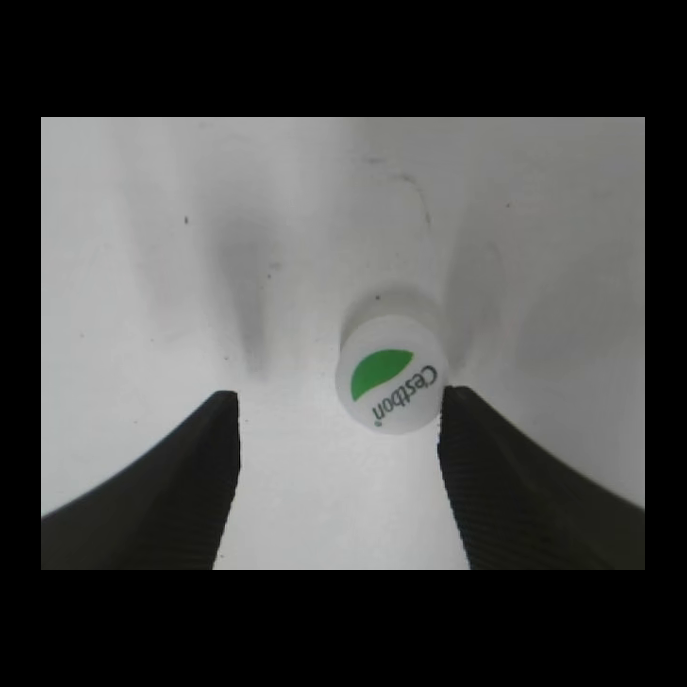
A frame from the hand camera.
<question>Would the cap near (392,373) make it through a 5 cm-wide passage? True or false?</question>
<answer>true</answer>
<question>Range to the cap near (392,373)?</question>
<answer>approximately 11.7 cm</answer>
